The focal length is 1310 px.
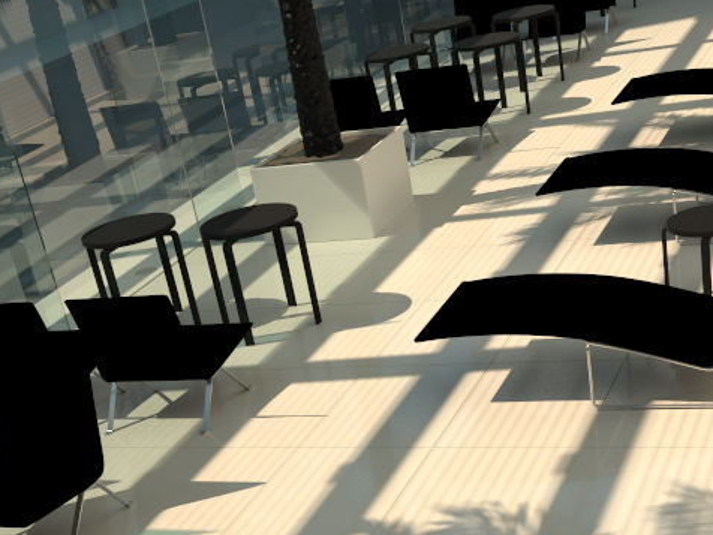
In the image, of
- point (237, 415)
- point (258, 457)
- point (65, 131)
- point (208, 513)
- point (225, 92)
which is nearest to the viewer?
point (208, 513)

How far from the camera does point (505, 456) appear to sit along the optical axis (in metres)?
6.79

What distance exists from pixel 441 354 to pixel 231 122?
488 centimetres

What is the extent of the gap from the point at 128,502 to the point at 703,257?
146 inches

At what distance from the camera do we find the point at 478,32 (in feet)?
56.7

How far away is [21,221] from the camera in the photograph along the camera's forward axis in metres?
8.95

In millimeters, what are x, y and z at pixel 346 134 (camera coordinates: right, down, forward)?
(-82, -1111, 11901)

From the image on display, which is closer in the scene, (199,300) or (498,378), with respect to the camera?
(498,378)

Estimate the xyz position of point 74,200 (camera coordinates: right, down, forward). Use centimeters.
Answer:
(-212, -48, 1020)

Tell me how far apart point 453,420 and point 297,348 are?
1.86 metres

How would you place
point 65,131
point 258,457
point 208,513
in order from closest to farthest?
1. point 208,513
2. point 258,457
3. point 65,131

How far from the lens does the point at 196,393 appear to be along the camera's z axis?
8470 mm

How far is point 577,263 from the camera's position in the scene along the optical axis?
9.50 meters

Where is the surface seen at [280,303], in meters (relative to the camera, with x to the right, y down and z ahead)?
(-0.56, 0.27, 9.89)

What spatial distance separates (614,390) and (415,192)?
508 centimetres

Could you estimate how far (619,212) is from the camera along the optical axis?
10.5 m

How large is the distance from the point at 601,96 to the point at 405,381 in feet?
23.6

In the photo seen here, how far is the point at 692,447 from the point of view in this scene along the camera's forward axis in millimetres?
6498

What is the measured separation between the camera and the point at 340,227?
437 inches

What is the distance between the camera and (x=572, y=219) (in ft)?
34.5

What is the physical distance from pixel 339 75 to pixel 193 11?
305cm

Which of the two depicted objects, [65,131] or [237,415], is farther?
[65,131]
